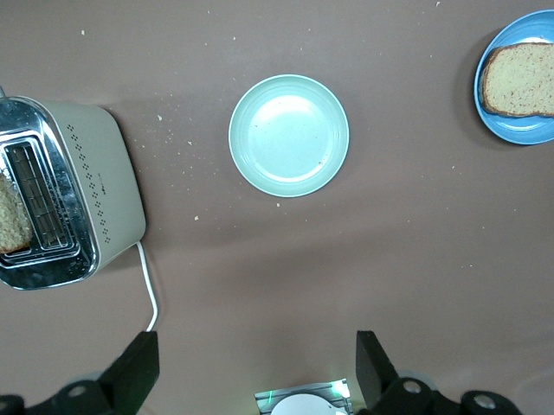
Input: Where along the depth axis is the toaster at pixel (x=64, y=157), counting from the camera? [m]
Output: Estimated at 0.41 m.
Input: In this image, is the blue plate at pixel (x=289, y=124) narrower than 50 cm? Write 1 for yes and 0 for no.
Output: 1
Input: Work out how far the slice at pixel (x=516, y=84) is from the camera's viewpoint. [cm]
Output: Estimated at 52 cm.
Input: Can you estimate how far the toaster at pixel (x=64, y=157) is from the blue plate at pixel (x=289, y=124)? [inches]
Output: Somewhere around 13 in.
